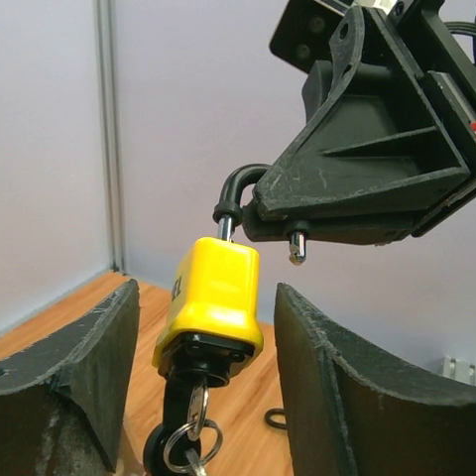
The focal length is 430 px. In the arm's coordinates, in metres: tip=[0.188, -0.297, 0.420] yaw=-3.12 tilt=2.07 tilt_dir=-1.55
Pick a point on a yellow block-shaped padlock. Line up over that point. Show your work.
Yellow block-shaped padlock: at (216, 283)
Spot straight below the gripper: (207, 292)
Offset right in the picture ≈ 0.003 m
Offset up in the picture ≈ -0.015 m, ignoring height (the point only appears above the landing spot because of the viewpoint)
Picture right, in the arm's axes = (cos(yaw), sin(yaw)) = (cos(-3.12), sin(-3.12)) = (-1.000, -0.022)
Picture up, in the arm's axes = (-sin(yaw), cos(yaw)) = (0.022, -1.000)
Move = offset right × picture right + offset up × picture up = 0.003 × (-1.000, -0.022) + (-0.015) × (0.022, -1.000) = (-0.003, 0.015) m
Target = tip + move = (0.188, -0.297) + (-0.003, 0.015) = (0.185, -0.282) m
Length of the move = √((-0.003)² + 0.015²) = 0.015 m
Already lined up (within 0.02 m)? 0.015 < 0.02, so yes
